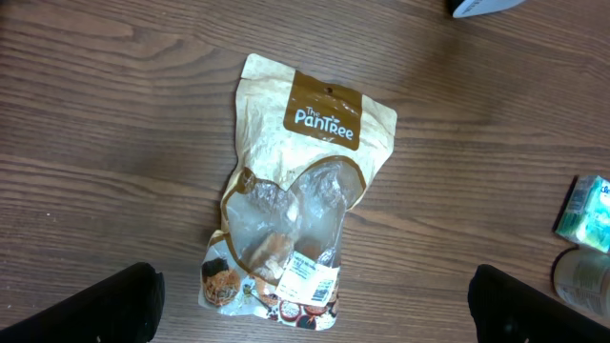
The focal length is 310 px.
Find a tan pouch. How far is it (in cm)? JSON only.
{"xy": [315, 132], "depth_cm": 26.1}
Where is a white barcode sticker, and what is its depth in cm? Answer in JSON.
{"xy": [308, 280], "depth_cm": 26.6}
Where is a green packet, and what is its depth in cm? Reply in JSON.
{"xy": [583, 228], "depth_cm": 34.1}
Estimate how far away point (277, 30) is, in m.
0.285
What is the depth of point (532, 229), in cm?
36.0
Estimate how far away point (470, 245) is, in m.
0.342
